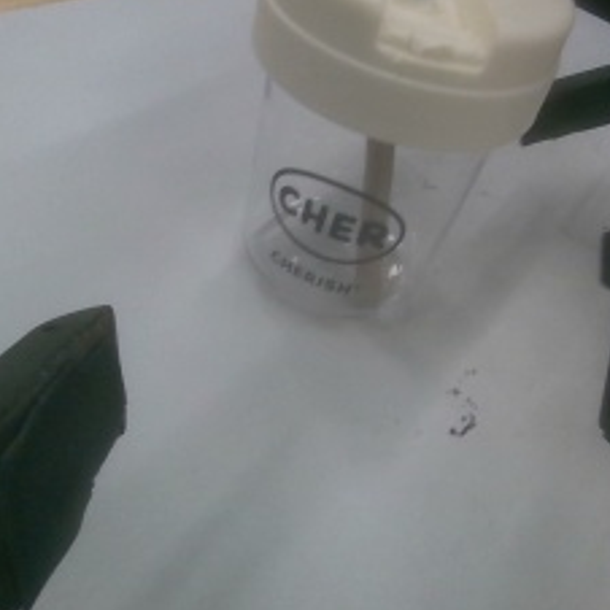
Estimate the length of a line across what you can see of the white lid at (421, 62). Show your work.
Actual size ≈ 7.4 cm
Edge pixels: (260, 62), (557, 62)
Apparent size = 557 − 260 = 297 px
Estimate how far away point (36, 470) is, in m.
0.07
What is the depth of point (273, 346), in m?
0.21
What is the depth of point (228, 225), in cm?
24.2
